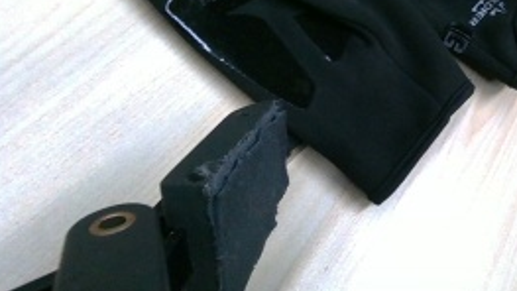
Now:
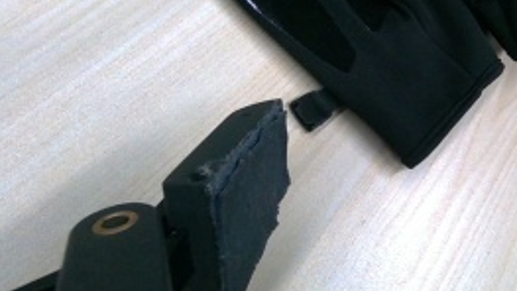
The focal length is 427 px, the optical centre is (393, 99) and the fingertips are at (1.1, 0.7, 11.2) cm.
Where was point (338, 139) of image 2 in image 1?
[298, 179]
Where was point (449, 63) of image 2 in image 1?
[415, 90]
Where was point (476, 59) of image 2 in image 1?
[444, 83]
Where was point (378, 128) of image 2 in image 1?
[341, 165]
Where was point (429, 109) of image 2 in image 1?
[394, 140]
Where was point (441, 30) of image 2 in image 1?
[406, 54]
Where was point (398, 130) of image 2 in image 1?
[362, 165]
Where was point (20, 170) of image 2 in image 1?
out of view
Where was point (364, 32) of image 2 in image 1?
[324, 62]
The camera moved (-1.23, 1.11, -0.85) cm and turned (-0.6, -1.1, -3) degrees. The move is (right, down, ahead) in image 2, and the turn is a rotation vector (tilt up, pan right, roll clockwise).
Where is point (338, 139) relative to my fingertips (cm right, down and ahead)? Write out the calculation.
In image 1: (298, 179)
Lens distortion: small
With the camera's turn undone = (298, 179) rotated by (0.6, 1.1, 3) degrees = (303, 169)
Disparity in x = 303 - 338 = -35 px
Pixels from centre = 303 - 393 = -90 px
Depth = (focal length · move right - pixels from centre · move ahead) / disparity = (427 · (-1.23) - (-90) · (-0.85)) / (-35) = (-525.21 - 76.5) / (-35) = -601.71 / (-35) = 17.2 cm
Right of the camera = (x - centre x) · depth / focal length = (338 - 393) · 17.2 / 427 = -2.2 cm
Down from the camera = (y - centre y) · depth / focal length = (139 - 99) · 17.2 / 427 = 1.6 cm
Offset = (right, down, depth) - fingertips = (-2.2, 1.6, 17.2) - (1.1, 0.7, 11.2) = (-3.3, 0.9, 6.0) cm
Between the fingers? no
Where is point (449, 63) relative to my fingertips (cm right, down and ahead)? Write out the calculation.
In image 1: (415, 90)
Lens distortion: small
With the camera's turn undone = (415, 90) rotated by (0.6, 1.1, 3) degrees = (424, 87)
Disparity in x = 424 - 449 = -25 px
Pixels from centre = 424 - 393 = 31 px
Depth = (focal length · move right - pixels from centre · move ahead) / disparity = (427 · (-1.23) - 31 · (-0.85)) / (-25) = (-525.21 - (-26.35)) / (-25) = -498.86 / (-25) = 20.0 cm
Right of the camera = (x - centre x) · depth / focal length = (449 - 393) · 20.0 / 427 = 2.6 cm
Down from the camera = (y - centre y) · depth / focal length = (63 - 99) · 20.0 / 427 = -1.7 cm
Offset = (right, down, depth) - fingertips = (2.6, -1.7, 20.0) - (1.1, 0.7, 11.2) = (1.5, -2.4, 8.8) cm
Between the fingers? no
